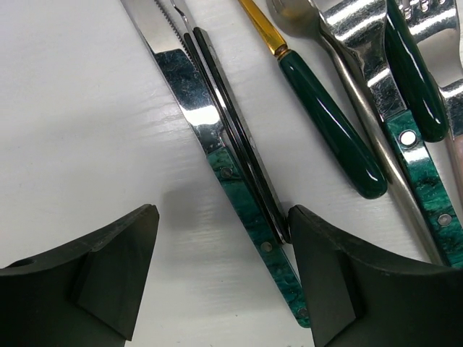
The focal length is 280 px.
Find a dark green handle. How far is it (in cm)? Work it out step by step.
Pixel: (354, 157)
Endpoints: (287, 53), (380, 196)
Span in the image = sqrt((380 - 287)^2 + (196 - 53)^2) = 171 px
Real span: about 7.9 cm
Depth = focal length * real span / span in the image = 280 * 7.9 / 171 = 12.9 cm
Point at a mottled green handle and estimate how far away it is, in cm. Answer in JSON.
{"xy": [425, 182], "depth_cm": 13.0}
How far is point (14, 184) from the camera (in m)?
0.167
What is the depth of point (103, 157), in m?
0.156
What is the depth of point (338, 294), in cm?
8.2
